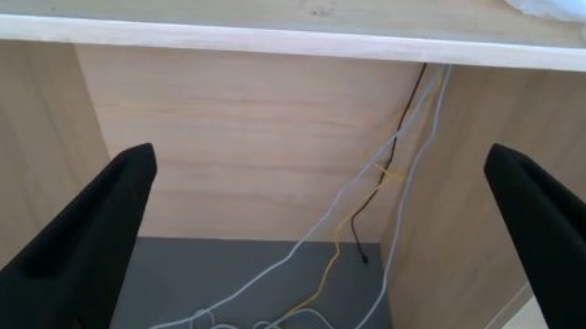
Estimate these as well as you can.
Give me the depth of point <149, 16>. In m, please.

approximately 0.324m

What depth would a depth sensor at the camera report for point <405, 50>, in m?

approximately 0.326m

Which one is deeper in the image, point <223, 303> or point <89, 157>?

point <223, 303>

Give the 3D distance separating point <223, 303> and point <384, 224>. In m, please.

approximately 0.506m

Depth to point <280, 130>, please. In m, please.

approximately 1.027m

Distance of point <363, 181> from the lens, in m?

approximately 1.144m

